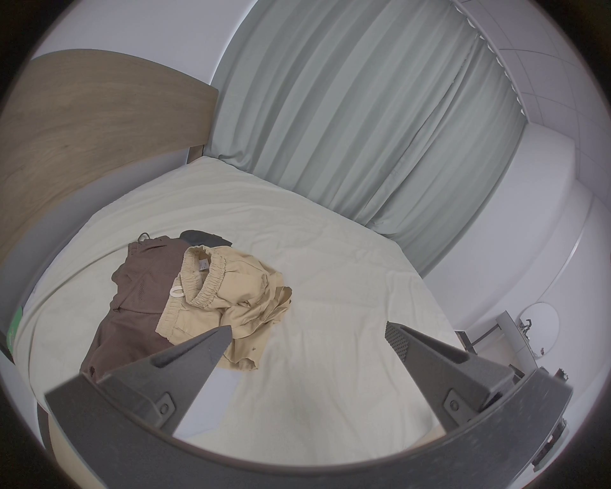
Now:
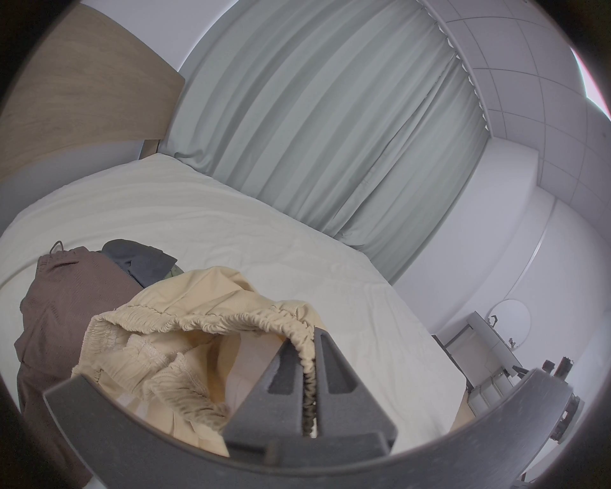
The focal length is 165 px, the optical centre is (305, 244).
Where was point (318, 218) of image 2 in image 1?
[351, 207]
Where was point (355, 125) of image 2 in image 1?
[382, 117]
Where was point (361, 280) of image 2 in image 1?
[386, 267]
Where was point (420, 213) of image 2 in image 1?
[454, 203]
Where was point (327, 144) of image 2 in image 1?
[355, 137]
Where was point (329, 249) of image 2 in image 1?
[358, 237]
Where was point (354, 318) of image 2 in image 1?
[369, 298]
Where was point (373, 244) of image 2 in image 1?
[405, 233]
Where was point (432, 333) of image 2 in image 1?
[460, 329]
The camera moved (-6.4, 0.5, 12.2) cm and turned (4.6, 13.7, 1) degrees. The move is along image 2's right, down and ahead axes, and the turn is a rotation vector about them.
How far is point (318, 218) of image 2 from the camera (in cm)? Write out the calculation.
In image 1: (351, 207)
Lens distortion: small
Without the rotation = (351, 207) rotated by (-4.6, -13.7, -1) degrees = (310, 221)
Disparity in x = 310 - 318 = -8 px, too small to triangulate
Depth ≈ 137.4 cm
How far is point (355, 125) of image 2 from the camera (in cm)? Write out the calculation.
In image 1: (382, 117)
Lens distortion: too large to triangulate
Depth ≈ 98.7 cm
